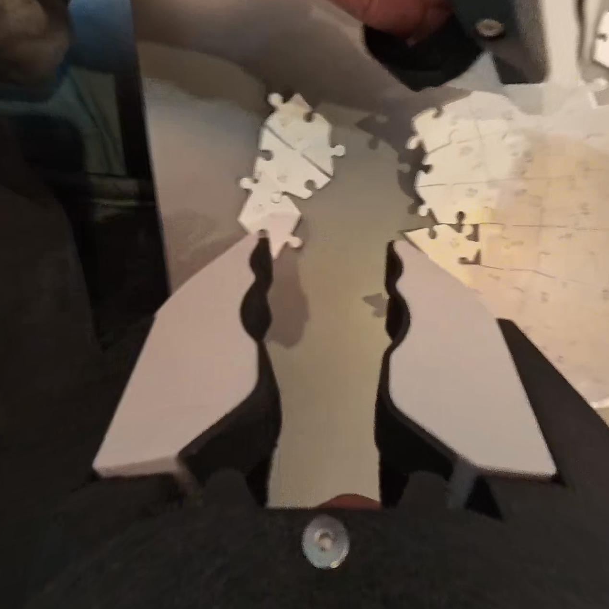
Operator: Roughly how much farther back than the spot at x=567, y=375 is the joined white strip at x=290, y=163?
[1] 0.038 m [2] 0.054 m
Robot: 1
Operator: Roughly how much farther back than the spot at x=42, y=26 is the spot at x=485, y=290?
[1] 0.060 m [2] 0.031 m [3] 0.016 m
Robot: 1
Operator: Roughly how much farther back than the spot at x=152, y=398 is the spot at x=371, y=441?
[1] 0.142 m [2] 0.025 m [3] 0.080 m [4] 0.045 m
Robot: 1
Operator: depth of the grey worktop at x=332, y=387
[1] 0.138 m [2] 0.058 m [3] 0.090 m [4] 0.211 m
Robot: 4
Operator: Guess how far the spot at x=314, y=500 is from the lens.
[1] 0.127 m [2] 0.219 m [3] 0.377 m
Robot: 2
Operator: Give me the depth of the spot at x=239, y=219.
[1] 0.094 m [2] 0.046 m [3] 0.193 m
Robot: 3
